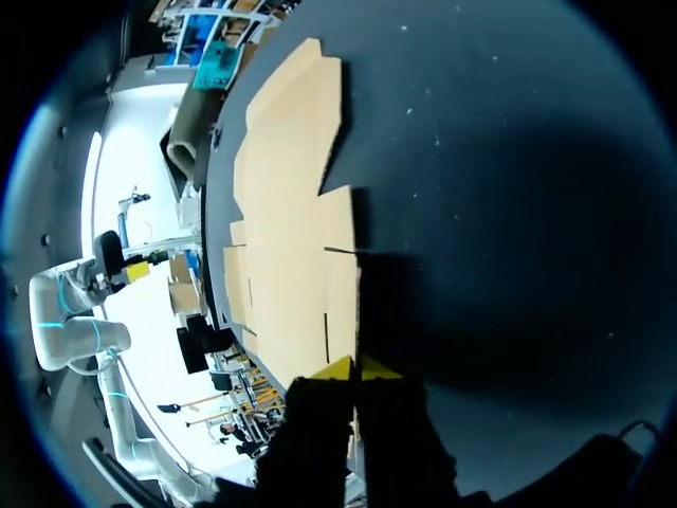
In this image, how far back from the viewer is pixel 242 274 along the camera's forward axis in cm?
32.3

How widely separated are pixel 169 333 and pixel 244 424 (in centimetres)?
158.1

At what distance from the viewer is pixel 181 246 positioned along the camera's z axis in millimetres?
1170

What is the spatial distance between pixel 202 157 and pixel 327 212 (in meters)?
2.032

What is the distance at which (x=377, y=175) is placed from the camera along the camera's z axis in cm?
11.1

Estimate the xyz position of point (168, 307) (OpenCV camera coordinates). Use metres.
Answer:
(-2.449, 0.479, 2.161)

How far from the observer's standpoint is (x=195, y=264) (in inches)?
55.84

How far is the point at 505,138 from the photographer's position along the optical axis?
6.0 cm

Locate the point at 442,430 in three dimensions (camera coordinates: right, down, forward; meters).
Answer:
(0.052, 0.093, 0.098)

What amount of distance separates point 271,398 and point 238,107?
3231 millimetres

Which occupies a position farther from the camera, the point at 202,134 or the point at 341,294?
the point at 202,134

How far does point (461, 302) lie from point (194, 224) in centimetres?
170.2

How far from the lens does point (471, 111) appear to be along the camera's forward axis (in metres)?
0.067

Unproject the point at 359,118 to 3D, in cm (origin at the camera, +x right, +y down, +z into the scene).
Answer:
(0.4, -9.3, 11.2)

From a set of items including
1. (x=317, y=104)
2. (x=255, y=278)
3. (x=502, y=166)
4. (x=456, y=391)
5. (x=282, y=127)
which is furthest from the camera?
(x=255, y=278)

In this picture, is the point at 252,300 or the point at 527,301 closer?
the point at 527,301

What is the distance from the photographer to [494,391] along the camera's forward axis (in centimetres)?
7.6

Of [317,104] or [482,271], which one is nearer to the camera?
[482,271]

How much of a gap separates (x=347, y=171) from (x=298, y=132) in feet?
0.259

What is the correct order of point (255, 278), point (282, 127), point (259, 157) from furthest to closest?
point (255, 278), point (259, 157), point (282, 127)

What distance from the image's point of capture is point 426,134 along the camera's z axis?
3.36 inches

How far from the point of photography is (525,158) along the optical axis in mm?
56

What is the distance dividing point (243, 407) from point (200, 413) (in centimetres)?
62.2
